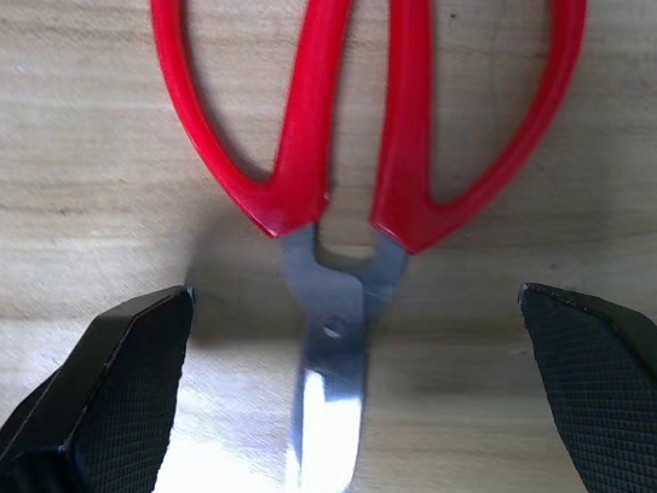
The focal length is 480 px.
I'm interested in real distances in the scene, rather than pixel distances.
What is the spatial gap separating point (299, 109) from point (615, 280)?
0.080 meters

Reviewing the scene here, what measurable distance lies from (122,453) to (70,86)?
3.13 inches

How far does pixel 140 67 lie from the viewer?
10.3 centimetres

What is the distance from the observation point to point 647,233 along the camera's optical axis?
0.109 metres

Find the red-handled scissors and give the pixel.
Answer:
[407, 119]

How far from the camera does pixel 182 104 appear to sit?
100 mm

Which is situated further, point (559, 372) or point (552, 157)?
point (552, 157)

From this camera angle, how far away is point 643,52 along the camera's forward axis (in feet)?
0.361

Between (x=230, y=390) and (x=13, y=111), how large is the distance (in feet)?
0.256

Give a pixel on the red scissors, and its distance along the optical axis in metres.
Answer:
(403, 149), 0.103 metres

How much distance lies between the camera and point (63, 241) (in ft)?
0.332

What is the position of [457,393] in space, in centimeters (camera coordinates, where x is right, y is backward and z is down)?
(2.8, -10.4, 3.2)

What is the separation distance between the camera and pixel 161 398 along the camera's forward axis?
8.2 cm

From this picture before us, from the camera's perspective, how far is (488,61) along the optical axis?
10.8 cm

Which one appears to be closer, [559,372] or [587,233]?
[559,372]

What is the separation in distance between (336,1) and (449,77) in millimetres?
30

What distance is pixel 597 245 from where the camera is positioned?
108mm

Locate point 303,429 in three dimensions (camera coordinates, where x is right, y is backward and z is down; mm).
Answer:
(-6, -104, 41)
